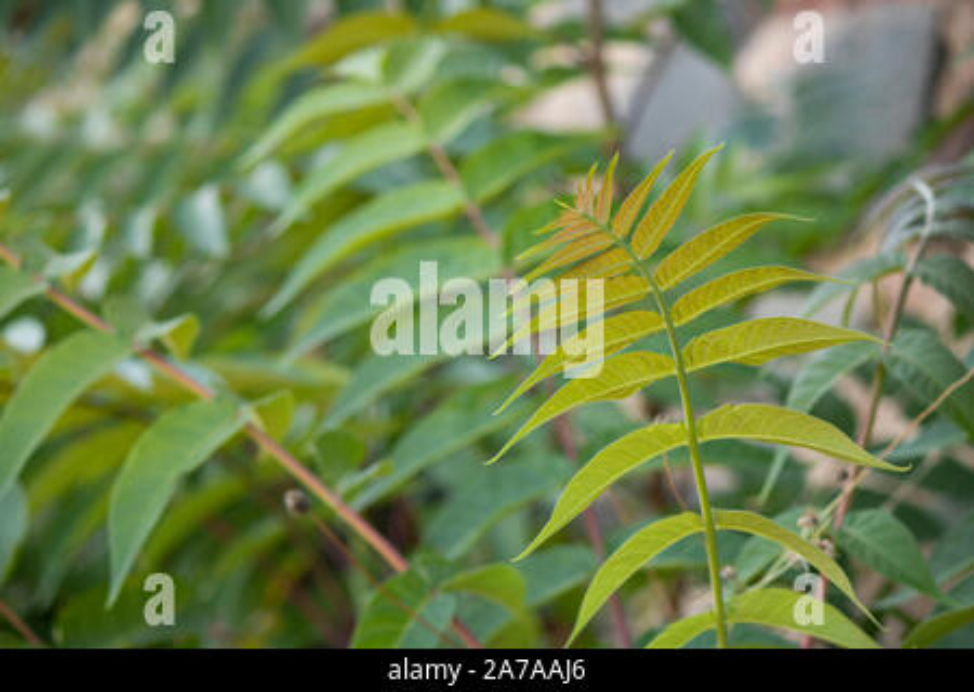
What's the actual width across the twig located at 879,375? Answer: My estimate is 4 mm.
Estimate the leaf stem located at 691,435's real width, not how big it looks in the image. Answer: Around 4 mm, I'd say.
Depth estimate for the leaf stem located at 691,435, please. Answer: The depth is 576 mm.
